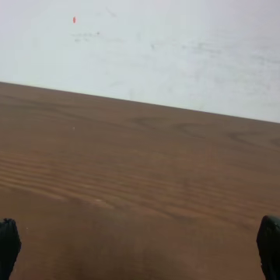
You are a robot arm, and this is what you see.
How far does the camera sit from the plain white wall located at (193, 53)?

roughly 56.2 centimeters

How far does the camera sit from the spot at pixel (197, 125)?

roughly 55.7 centimeters

How far does the camera sit from the spot at pixel (62, 101)?

roughly 57.8 centimeters

How far does the camera sit from the spot at pixel (106, 40)?

roughly 56.6 centimeters

